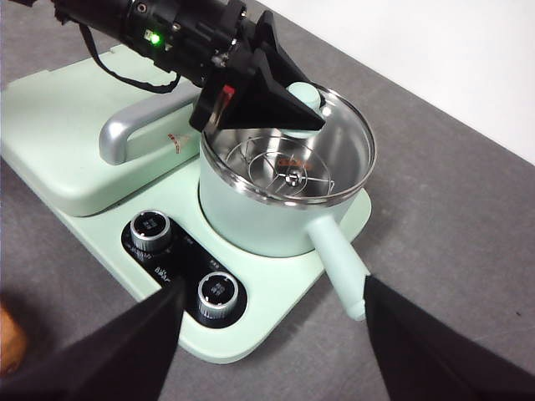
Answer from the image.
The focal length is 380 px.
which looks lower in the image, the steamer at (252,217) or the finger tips the finger tips
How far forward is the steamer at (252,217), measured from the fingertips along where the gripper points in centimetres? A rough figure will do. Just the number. 18
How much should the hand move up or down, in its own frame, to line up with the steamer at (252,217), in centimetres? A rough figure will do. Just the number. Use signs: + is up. -6
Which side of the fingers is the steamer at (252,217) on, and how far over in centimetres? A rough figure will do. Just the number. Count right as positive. -2
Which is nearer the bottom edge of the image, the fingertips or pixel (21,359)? pixel (21,359)
